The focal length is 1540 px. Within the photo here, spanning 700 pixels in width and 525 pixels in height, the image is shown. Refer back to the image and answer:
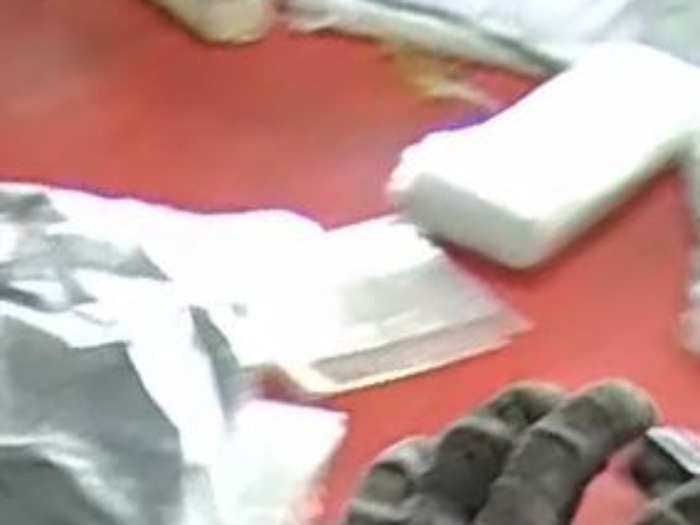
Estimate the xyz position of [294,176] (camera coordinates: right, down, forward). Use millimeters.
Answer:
(-41, -64, 1151)

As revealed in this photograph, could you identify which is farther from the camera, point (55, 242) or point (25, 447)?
point (55, 242)

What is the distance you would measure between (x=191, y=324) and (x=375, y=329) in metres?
0.142

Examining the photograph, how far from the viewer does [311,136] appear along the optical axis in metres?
1.166

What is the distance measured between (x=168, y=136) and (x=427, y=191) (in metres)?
0.200

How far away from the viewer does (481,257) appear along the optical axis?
3.243 ft

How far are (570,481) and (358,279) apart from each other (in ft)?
1.825

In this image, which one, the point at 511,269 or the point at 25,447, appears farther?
the point at 511,269

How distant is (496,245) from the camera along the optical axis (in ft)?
3.290

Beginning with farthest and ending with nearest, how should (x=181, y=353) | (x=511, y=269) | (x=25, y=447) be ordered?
(x=511, y=269) → (x=181, y=353) → (x=25, y=447)

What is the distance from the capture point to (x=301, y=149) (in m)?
1.162

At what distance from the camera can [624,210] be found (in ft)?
3.435

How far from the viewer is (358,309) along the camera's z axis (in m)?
0.902

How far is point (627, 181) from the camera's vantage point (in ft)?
3.533

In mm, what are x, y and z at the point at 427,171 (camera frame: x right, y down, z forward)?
(51, -60, 1034)

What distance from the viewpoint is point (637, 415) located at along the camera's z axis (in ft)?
1.322

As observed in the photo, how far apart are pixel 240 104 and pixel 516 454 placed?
809mm

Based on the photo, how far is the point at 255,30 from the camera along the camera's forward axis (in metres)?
1.266

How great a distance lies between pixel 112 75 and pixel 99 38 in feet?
0.274

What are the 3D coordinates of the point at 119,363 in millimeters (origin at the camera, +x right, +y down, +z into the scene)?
(-109, 48, 721)

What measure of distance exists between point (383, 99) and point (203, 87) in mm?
144

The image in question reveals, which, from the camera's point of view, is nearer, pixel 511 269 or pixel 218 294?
pixel 218 294

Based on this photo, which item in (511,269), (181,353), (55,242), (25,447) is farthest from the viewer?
(511,269)
